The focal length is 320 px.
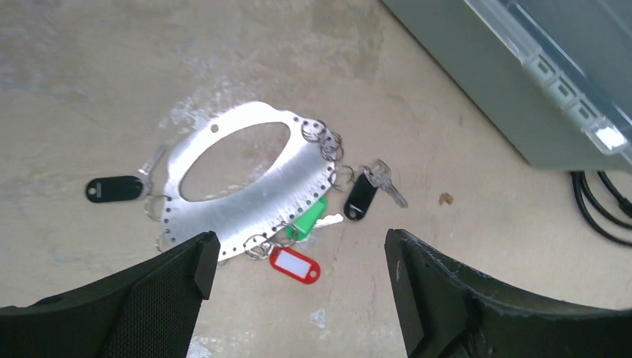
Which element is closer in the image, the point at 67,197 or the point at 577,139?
the point at 577,139

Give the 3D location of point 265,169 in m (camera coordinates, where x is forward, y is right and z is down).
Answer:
(0.298, -0.050, -0.010)

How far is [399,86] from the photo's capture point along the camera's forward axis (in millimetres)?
317

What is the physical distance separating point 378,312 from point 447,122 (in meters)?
0.20

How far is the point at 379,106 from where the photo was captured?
31.3 cm

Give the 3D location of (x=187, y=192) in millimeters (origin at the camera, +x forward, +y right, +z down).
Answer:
(291, -120, 10)

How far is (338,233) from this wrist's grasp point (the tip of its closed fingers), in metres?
0.15

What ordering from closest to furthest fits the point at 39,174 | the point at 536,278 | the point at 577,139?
1. the point at 577,139
2. the point at 39,174
3. the point at 536,278

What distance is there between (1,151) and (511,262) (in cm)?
48.0

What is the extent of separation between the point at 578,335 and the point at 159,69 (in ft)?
1.11

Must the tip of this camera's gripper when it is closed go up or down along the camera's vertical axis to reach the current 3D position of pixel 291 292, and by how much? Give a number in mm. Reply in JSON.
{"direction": "down", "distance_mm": 77}

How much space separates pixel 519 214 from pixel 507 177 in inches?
1.53

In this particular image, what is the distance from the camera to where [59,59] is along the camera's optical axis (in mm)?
290

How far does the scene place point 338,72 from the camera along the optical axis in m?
0.31

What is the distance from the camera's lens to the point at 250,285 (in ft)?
0.95

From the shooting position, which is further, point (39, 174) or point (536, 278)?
point (536, 278)

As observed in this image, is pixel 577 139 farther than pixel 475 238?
No

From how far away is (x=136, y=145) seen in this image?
0.949ft

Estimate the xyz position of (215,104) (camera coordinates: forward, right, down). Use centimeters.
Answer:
(29.9, -9.8, -7.1)

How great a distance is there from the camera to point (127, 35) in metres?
0.30

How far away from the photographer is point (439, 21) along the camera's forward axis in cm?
26.2

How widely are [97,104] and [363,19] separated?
264mm

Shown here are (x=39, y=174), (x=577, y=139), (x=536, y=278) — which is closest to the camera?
(x=577, y=139)

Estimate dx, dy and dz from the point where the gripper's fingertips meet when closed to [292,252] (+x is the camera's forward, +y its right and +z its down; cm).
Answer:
(14.5, -1.8, 4.1)

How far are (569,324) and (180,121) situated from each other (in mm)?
308

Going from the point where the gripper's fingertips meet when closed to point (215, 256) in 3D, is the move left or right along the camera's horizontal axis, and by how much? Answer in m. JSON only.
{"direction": "left", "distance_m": 0.038}

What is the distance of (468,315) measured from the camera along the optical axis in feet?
0.23
